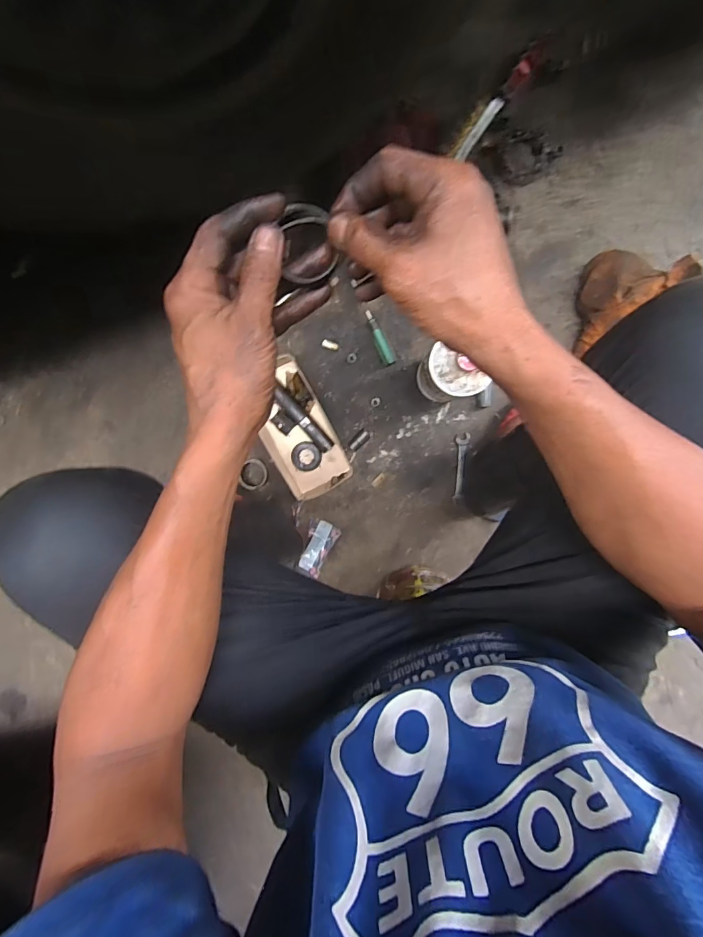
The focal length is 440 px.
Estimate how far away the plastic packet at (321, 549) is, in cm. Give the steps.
Endpoints: (330, 523), (304, 573)
Real size ≈ 10.1 cm
Apparent size = √((330 − 304)² + (573 − 523)²) = 56 px
Distance = focal length × real size ÷ apparent size = 440 × 10.1 ÷ 56 = 79.4 cm
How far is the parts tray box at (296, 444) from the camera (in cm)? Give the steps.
Endpoints: (278, 357), (344, 480)
Real size ≈ 23.9 cm
Apparent size = √((344 − 278)² + (480 − 357)²) = 140 px
Distance = focal length × real size ÷ apparent size = 440 × 23.9 ÷ 140 = 75.1 cm
